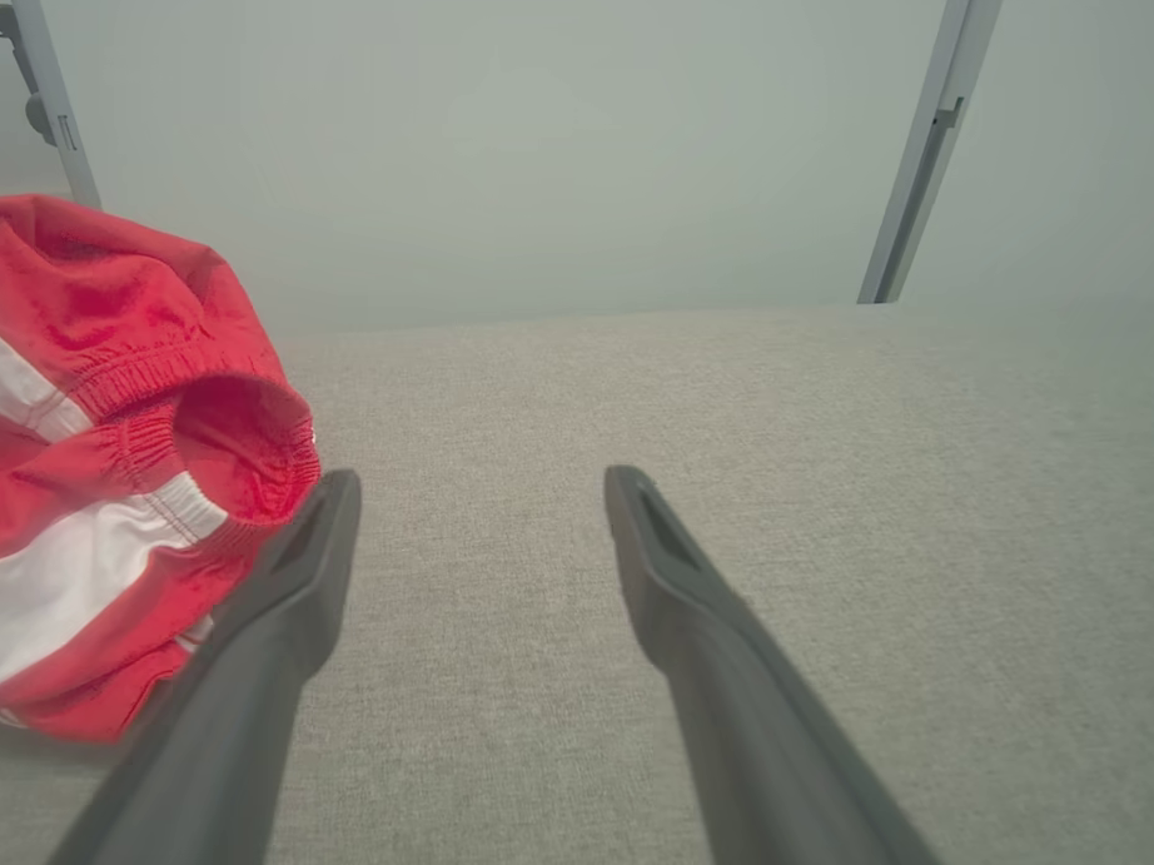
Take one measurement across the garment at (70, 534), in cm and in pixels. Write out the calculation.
Actual span: about 18.3 cm
Edges: (21, 722), (151, 231)
Span in the image = sqrt((151 - 21)^2 + (722 - 231)^2) = 508 px
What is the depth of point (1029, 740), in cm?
19.3
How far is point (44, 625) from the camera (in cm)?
17.6
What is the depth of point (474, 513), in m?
0.275
